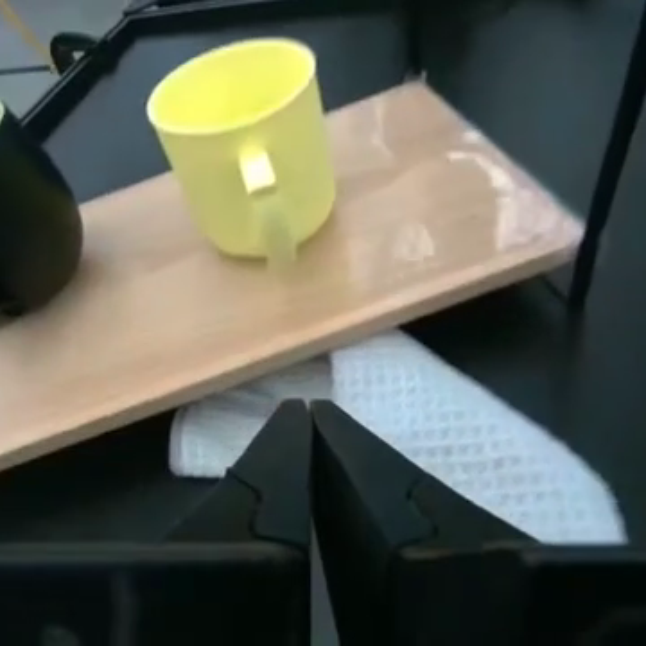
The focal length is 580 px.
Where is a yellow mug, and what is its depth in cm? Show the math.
Location: (234, 104)
Edge pixels: (225, 47), (257, 255)
Span in pixels = √((257 − 225)² + (255 − 47)²) = 210 px
Physical span ≈ 10.9 cm
Depth = focal length × physical span / span in pixels = 580 × 10.9 / 210 = 30.1 cm
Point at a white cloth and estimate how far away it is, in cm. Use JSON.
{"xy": [436, 415], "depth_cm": 26.4}
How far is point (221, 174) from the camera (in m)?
0.279
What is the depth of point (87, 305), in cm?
34.6
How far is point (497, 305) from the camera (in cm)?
32.3
